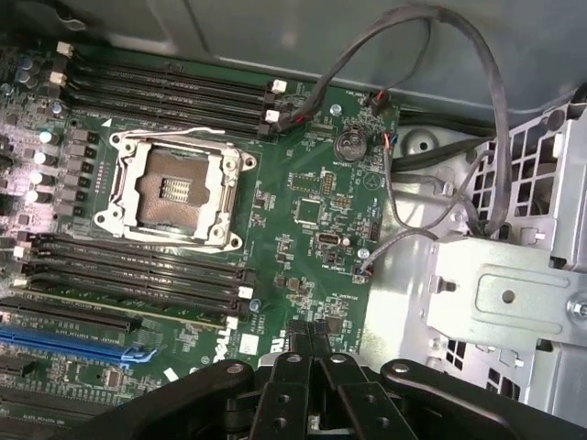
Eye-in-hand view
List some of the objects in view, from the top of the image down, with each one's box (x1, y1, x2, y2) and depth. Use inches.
black cable bundle: [275, 6, 512, 235]; 6.2 in
green computer motherboard: [0, 42, 399, 426]; 9.8 in
black memory slot: [71, 71, 264, 110]; 9.7 in
black memory slot: [72, 94, 257, 137]; 9.7 in
silver CPU socket: [94, 129, 257, 253]; 9.7 in
black cable bundle: [391, 138, 493, 173]; 10.3 in
black memory slot: [39, 235, 255, 283]; 9.1 in
silver metal bracket: [426, 237, 587, 352]; 6.6 in
black memory slot: [38, 245, 238, 292]; 9.6 in
black memory slot: [31, 267, 245, 316]; 9.7 in
black memory slot: [0, 297, 140, 333]; 9.3 in
blue expansion slot: [0, 326, 157, 368]; 9.3 in
black memory slot: [0, 388, 112, 419]; 9.6 in

